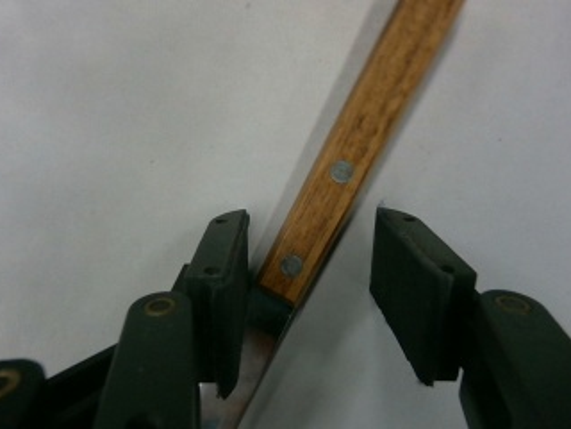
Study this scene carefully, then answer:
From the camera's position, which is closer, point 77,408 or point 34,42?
point 77,408

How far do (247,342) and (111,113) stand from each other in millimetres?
77

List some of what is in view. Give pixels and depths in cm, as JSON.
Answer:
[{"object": "knife", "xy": [343, 170], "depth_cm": 10.1}]

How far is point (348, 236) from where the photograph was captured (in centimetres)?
11.1

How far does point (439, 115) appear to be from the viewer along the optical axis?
0.114 metres

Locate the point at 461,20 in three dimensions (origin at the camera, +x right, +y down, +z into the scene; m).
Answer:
(0.053, -0.058, 0.116)

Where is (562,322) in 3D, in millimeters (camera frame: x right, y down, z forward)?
(78, 31, 110)

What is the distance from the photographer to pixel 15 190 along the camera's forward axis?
0.111m

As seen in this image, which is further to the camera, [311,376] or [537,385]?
[311,376]

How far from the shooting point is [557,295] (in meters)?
0.110

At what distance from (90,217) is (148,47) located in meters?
0.053

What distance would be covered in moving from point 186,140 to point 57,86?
42mm

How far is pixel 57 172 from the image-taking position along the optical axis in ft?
0.366

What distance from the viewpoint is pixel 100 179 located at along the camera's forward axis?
11.2 centimetres

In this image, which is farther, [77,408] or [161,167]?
[161,167]

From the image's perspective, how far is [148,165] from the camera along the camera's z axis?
112 mm

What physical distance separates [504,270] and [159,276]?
3.85 inches

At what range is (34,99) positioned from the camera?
113 millimetres
